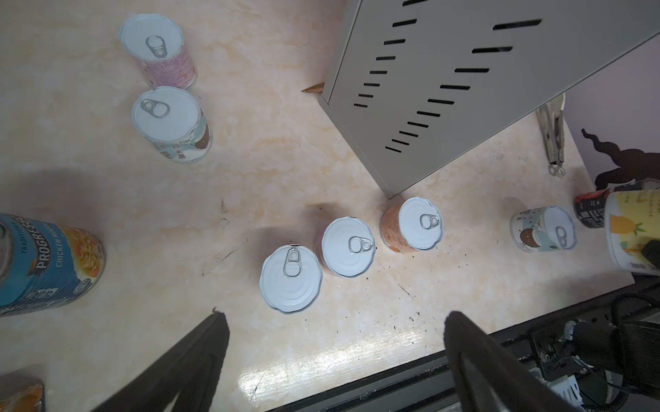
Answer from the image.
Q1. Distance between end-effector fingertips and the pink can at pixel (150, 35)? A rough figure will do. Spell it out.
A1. forty-two centimetres

